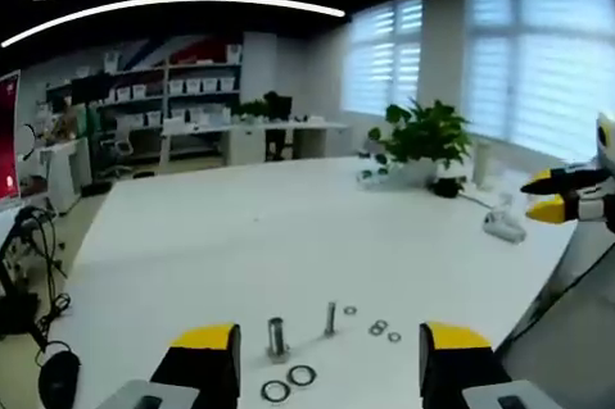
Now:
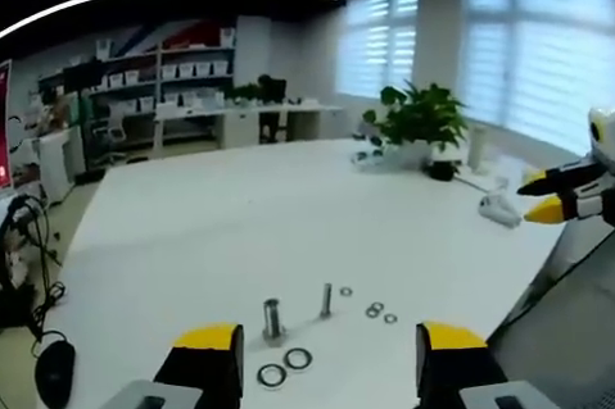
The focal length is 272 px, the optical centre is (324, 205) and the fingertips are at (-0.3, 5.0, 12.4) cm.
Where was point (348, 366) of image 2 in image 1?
[352, 383]
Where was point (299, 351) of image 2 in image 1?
[303, 368]
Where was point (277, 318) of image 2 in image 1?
[282, 336]
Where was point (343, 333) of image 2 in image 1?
[347, 352]
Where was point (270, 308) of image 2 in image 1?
[274, 326]
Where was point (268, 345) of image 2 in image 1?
[272, 362]
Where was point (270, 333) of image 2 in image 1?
[274, 351]
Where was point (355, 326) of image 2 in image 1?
[359, 344]
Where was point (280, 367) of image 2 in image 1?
[283, 384]
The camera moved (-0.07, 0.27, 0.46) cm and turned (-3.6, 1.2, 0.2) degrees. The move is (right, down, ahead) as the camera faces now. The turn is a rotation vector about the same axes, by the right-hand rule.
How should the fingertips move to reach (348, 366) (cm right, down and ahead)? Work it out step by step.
Same point in image 1: (352, 383)
Lens distortion: too large to triangulate
Estimated depth ~ 29.1 cm
Right of the camera ~ 2.9 cm
Down from the camera ~ 19.7 cm
From the fingertips = (right, down, depth) - fingertips = (2.9, 19.7, 29.1) - (-0.3, 5.0, 12.4) = (3.2, 14.7, 16.7) cm
If I closed now, would that point be between the fingertips? no
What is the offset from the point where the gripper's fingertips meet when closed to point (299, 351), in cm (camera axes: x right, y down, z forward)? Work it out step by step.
Same point in image 1: (303, 368)
Lens distortion: too large to triangulate
Estimated depth ~ 30.7 cm
Right of the camera ~ -3.1 cm
Down from the camera ~ 18.5 cm
From the fingertips = (right, down, depth) - fingertips = (-3.1, 18.5, 30.7) - (-0.3, 5.0, 12.4) = (-2.8, 13.5, 18.3) cm
If I closed now, would that point be between the fingertips? no
